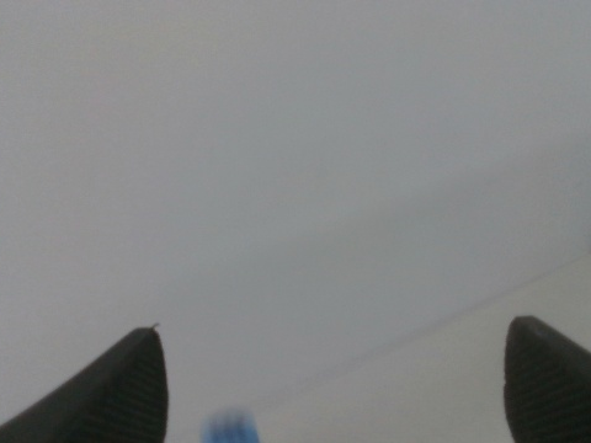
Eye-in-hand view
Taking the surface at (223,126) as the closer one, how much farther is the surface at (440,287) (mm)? 185 mm
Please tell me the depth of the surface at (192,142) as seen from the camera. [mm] 495 mm
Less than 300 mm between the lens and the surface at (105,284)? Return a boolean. false
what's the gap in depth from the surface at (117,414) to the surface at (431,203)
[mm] 556 mm
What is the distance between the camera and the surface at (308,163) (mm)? 556 mm
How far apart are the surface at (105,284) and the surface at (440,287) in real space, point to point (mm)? 398 mm
